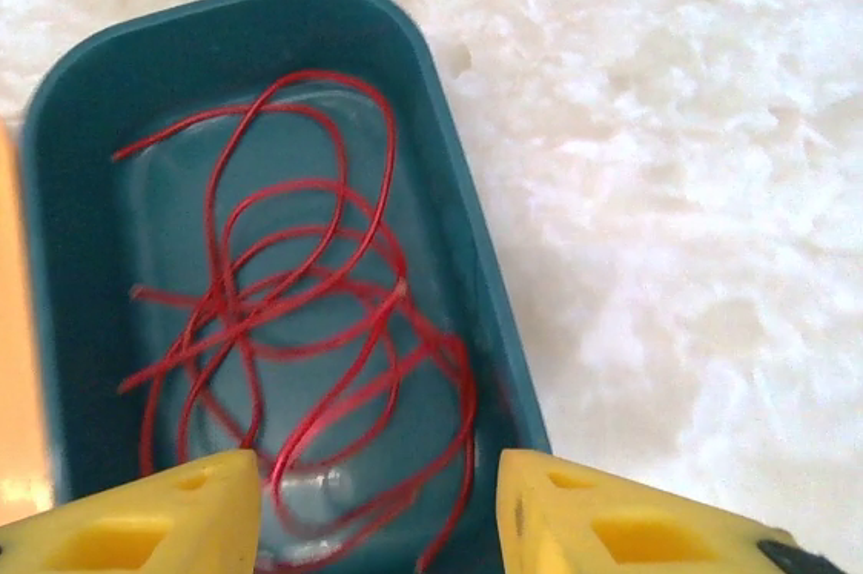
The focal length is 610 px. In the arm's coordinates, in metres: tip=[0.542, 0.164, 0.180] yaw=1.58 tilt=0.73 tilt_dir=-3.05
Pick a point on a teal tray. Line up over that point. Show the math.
Teal tray: pixel (455, 184)
Going straight down, the gripper lands at: (406, 443)
Gap right in the picture ≈ 0.022 m
Gap up in the picture ≈ 0.093 m
Picture right, in the arm's axes = (cos(yaw), sin(yaw)) = (cos(1.58), sin(1.58)) = (-0.009, 1.000)
Picture up, in the arm's axes = (-sin(yaw), cos(yaw)) = (-1.000, -0.009)
Move = gap right × picture right + gap up × picture up = 0.022 × (-0.009, 1.000) + 0.093 × (-1.000, -0.009) = (-0.093, 0.021) m
Target = tip + move = (0.542, 0.164) + (-0.093, 0.021) = (0.449, 0.185) m
Length of the move = √((-0.093)² + 0.021²) = 0.095 m
Lined up before moving (within 0.02 m)? 0.095 ≥ 0.02, so no
